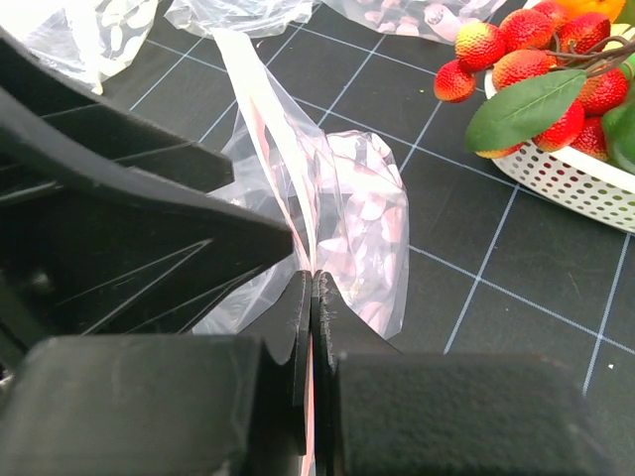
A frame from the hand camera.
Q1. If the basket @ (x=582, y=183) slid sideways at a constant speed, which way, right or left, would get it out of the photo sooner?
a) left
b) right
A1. b

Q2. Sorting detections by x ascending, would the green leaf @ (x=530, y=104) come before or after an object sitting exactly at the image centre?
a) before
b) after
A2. b

